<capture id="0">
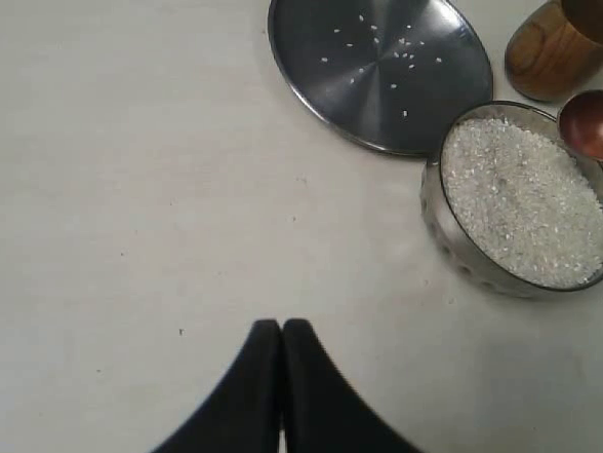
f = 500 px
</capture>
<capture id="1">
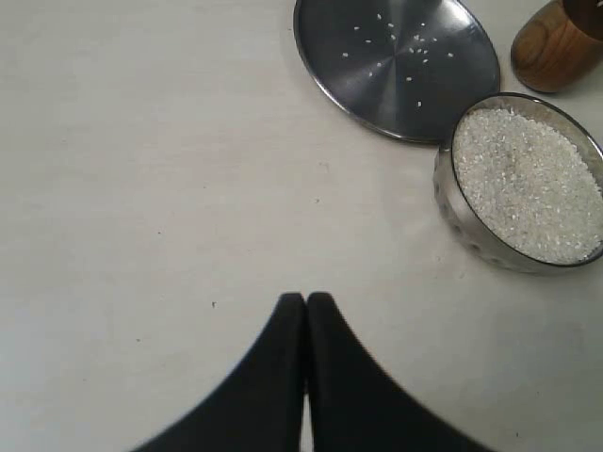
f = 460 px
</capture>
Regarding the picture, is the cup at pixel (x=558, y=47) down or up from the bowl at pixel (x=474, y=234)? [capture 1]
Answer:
up
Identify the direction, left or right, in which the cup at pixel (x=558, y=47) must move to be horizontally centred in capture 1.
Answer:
left
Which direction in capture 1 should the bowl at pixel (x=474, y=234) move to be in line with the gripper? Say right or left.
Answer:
left
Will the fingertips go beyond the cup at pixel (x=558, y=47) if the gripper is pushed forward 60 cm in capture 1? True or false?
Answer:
true
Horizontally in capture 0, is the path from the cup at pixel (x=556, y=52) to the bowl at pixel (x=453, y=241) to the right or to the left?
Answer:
left
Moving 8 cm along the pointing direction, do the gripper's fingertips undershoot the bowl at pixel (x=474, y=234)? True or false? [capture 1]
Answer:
true
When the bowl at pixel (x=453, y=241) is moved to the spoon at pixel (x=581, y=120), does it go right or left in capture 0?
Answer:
right
